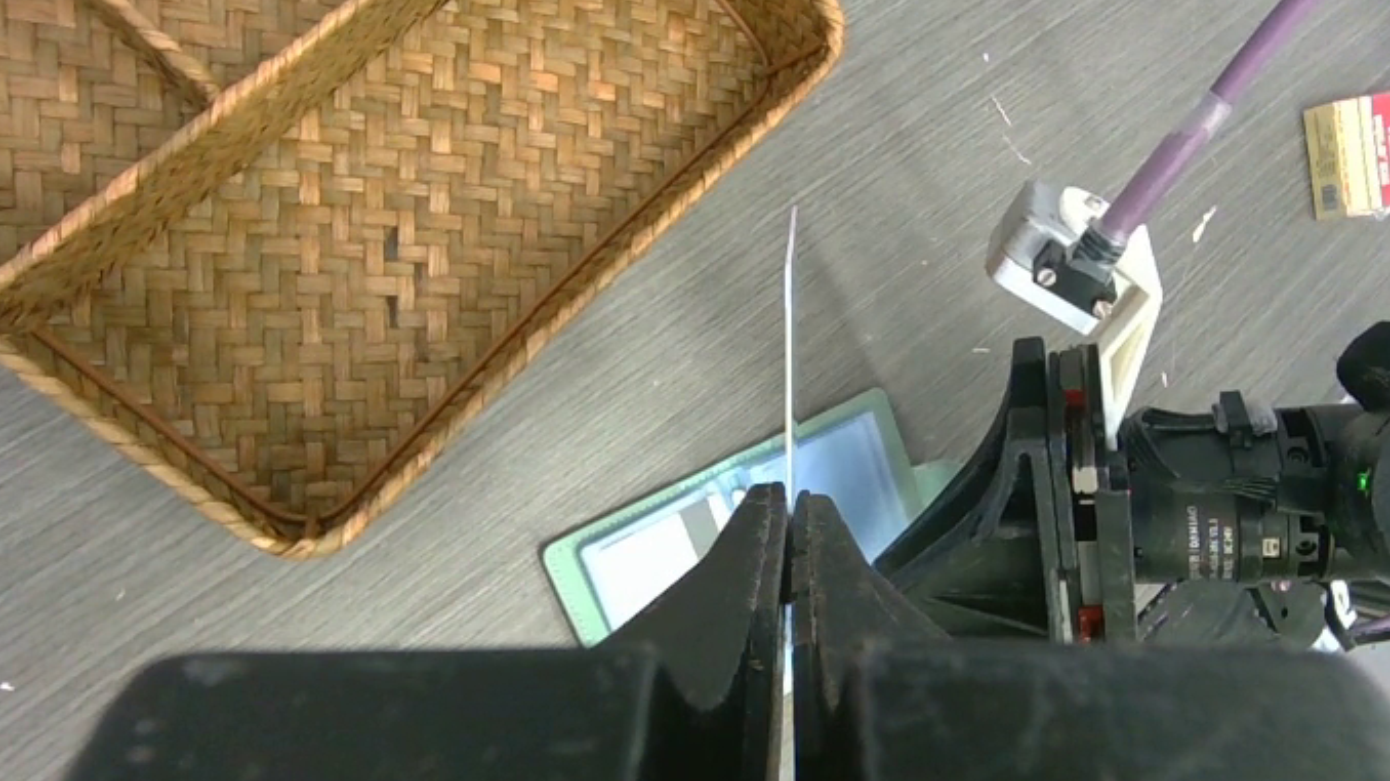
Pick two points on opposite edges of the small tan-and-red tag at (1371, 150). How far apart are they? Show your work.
Real size ≈ 6.9 cm
Opposite edges: (1364, 96), (1381, 213)
Apparent size = √((1381 − 1364)² + (213 − 96)²) = 118 px
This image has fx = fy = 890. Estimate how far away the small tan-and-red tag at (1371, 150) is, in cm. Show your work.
Distance from the camera = focal length × real size / apparent size = 890 × 6.9 / 118 = 52.0 cm
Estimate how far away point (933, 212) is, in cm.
40.5
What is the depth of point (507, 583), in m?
0.326
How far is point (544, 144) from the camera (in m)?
0.326
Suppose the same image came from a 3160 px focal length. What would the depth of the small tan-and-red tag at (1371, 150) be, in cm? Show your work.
Distance from the camera = focal length × real size / apparent size = 3160 × 6.9 / 118 = 184.8 cm
